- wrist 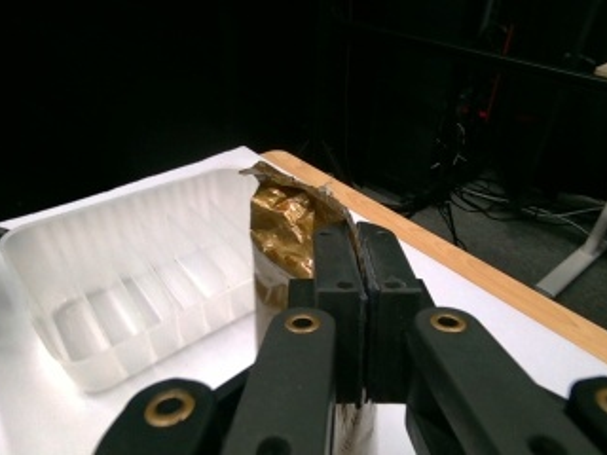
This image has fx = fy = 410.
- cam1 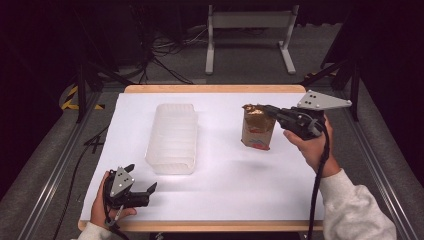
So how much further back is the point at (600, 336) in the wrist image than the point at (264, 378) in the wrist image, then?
approx. 0.356 metres
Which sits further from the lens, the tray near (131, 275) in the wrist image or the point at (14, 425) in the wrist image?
the tray near (131, 275) in the wrist image
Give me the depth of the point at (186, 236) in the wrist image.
approx. 0.465 metres
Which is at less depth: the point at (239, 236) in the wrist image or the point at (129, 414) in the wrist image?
the point at (129, 414) in the wrist image
